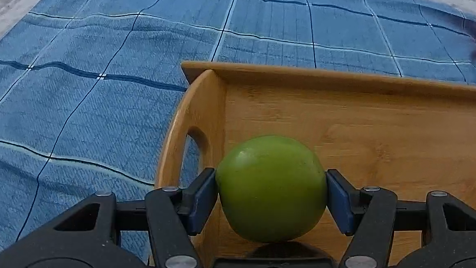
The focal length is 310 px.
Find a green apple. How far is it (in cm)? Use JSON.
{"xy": [270, 179], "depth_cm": 12.7}
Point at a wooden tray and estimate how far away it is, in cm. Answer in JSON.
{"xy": [410, 137], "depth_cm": 26.2}
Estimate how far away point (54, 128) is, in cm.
21.7
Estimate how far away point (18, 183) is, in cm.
17.2
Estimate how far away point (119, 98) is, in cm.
25.5
